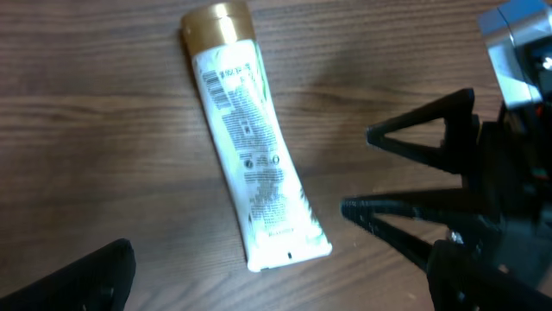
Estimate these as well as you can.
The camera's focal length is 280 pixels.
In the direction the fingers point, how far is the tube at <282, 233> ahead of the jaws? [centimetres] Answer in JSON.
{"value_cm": 10.9}
